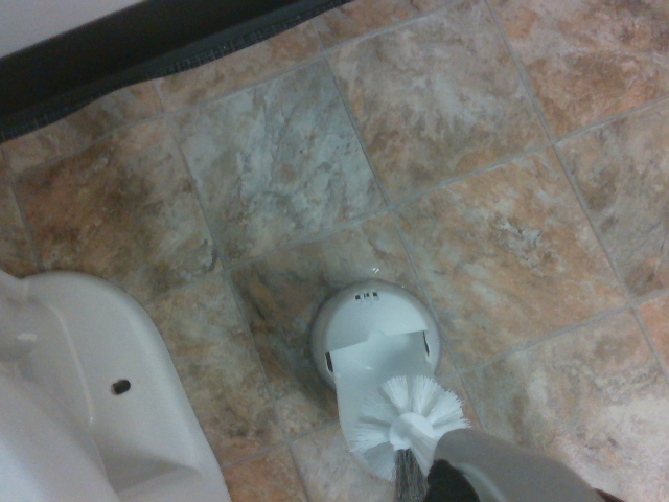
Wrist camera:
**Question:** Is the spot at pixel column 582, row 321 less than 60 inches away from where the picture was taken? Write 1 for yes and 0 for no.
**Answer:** 1

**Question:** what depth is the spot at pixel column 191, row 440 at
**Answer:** 26.5 inches

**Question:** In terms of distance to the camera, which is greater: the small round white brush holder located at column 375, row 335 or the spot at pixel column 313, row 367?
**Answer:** The spot at pixel column 313, row 367

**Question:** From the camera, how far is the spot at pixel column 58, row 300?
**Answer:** 27.8 inches

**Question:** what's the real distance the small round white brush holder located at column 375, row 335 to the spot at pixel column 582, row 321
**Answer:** 11.7 inches

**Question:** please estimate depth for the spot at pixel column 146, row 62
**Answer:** 29.8 inches

